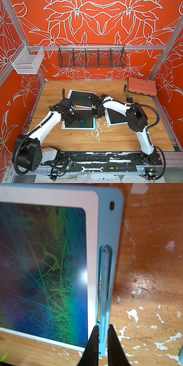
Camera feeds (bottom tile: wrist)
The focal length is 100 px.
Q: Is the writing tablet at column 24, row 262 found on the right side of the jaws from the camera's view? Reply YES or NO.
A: NO
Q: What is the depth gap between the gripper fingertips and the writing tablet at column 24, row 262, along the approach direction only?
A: About 3.1 centimeters
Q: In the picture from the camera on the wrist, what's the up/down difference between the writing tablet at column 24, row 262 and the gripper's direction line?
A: Up: 5.1 centimeters
